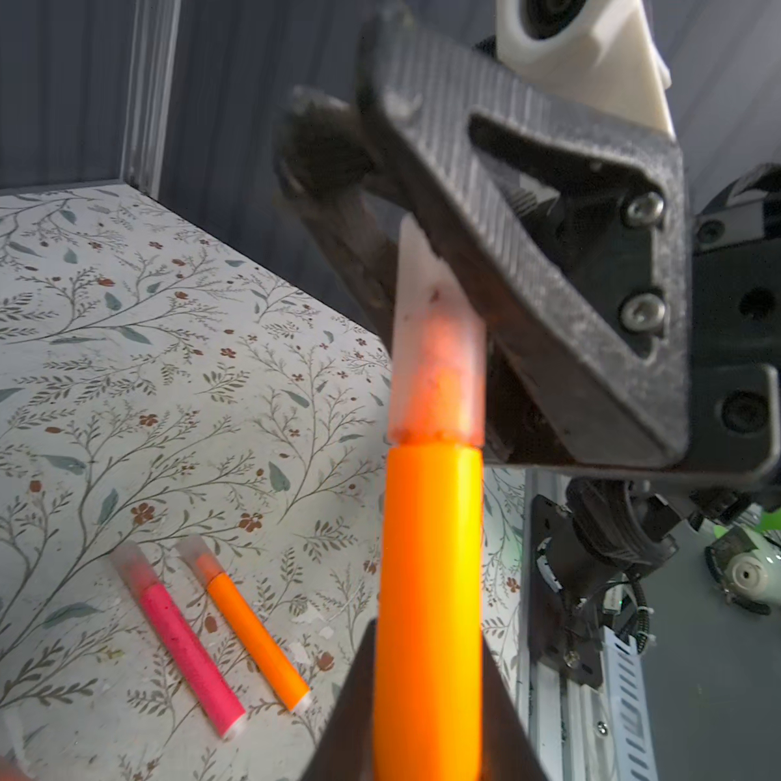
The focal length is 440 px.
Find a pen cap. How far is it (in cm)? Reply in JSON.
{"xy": [194, 551], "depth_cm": 30.8}
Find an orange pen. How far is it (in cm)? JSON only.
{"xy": [259, 643], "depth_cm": 28.2}
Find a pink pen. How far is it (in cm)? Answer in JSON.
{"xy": [194, 662], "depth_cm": 25.8}
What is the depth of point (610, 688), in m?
0.391
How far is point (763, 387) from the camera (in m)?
0.082
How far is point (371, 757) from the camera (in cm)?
6.5
